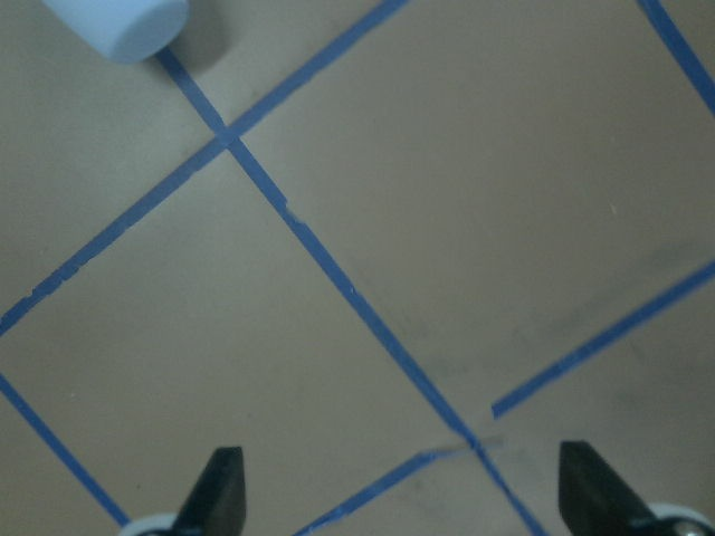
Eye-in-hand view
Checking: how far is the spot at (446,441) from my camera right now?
34.2 centimetres
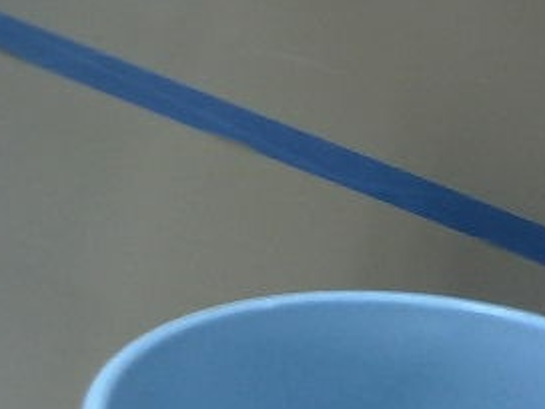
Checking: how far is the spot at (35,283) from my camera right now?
24.8 centimetres
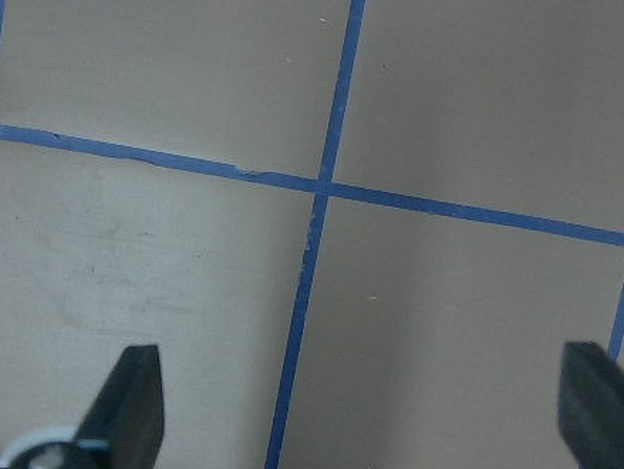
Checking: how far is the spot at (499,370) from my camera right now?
50.4 centimetres
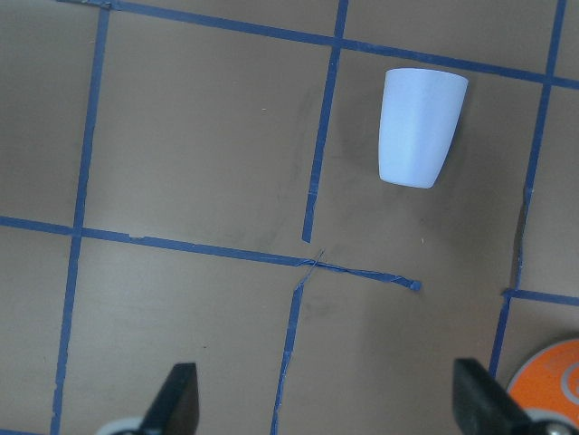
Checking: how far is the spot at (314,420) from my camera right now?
47.6 centimetres
